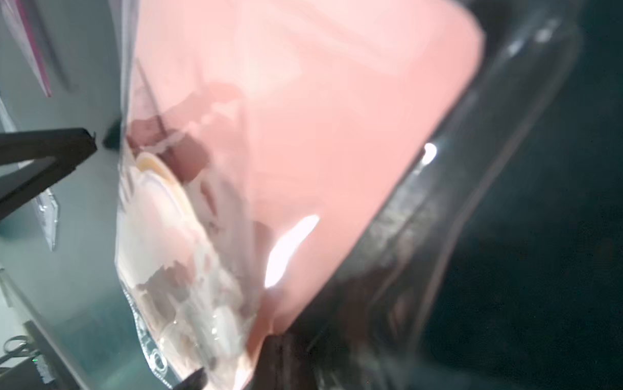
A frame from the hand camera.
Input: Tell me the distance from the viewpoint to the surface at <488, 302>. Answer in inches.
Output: ~2.6in
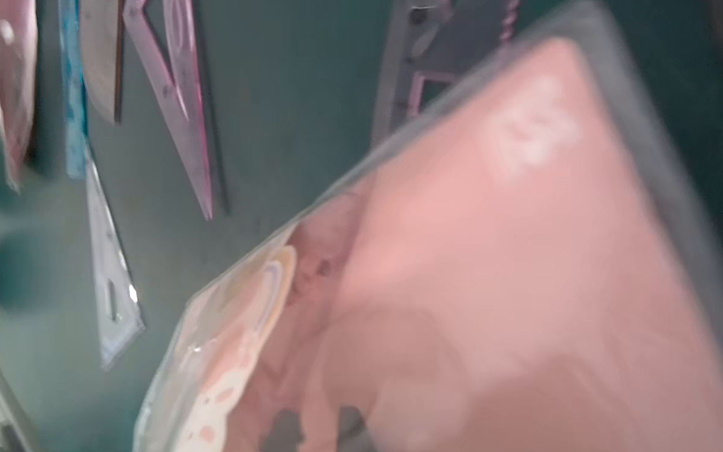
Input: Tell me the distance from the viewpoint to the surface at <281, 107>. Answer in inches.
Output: ~5.9in
